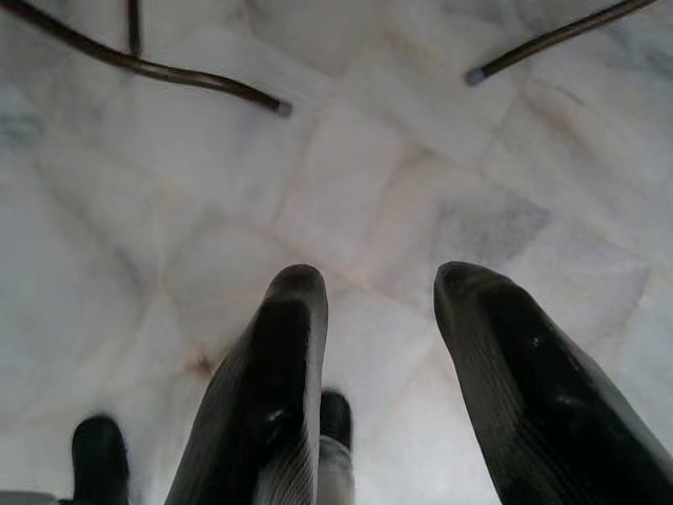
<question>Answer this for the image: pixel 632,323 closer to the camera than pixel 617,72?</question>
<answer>yes</answer>
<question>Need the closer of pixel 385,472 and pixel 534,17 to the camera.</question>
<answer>pixel 385,472</answer>
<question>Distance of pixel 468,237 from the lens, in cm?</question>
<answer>approx. 69.4 centimeters</answer>
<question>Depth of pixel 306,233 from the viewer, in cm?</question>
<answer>approx. 69.0 centimeters</answer>
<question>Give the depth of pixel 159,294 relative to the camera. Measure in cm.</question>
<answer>approx. 66.7 centimeters</answer>
